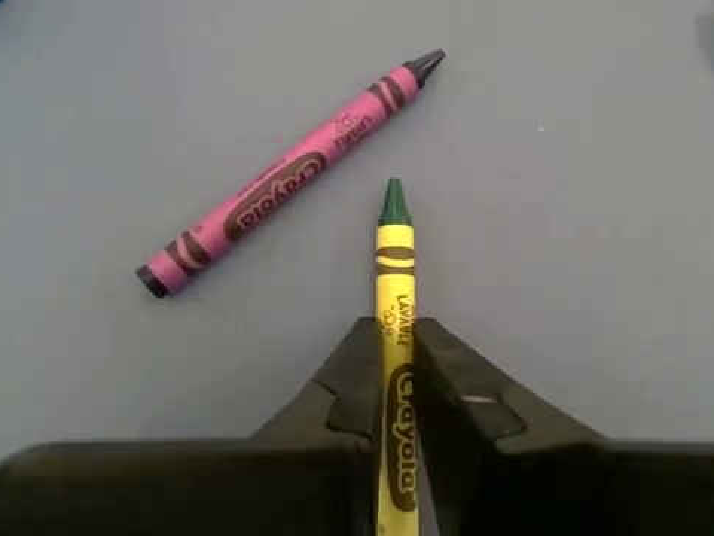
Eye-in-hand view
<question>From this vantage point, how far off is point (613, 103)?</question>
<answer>About 12.2 cm.</answer>
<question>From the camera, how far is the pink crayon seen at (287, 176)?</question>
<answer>The depth is 10.8 cm.</answer>
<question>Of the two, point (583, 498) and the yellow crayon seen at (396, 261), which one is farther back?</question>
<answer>The yellow crayon seen at (396, 261), I'd say.</answer>
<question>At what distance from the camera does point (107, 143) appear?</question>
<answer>Estimated at 11.2 cm.</answer>
